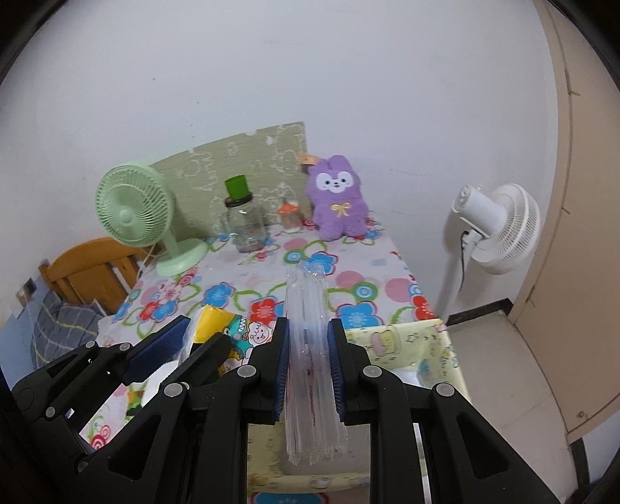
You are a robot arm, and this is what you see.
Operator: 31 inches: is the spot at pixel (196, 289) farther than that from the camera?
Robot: no
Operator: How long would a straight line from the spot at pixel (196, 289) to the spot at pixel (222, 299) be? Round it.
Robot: about 4 inches
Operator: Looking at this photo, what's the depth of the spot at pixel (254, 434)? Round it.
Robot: about 6 inches
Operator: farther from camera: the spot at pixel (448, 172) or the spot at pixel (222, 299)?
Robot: the spot at pixel (448, 172)
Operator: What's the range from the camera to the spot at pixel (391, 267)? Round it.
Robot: about 18 inches
